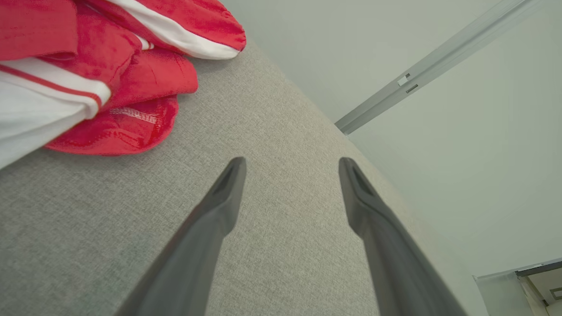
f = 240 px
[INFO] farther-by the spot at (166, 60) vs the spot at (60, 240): 72 mm
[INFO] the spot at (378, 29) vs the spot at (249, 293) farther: the spot at (378, 29)
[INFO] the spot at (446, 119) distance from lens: 625 mm
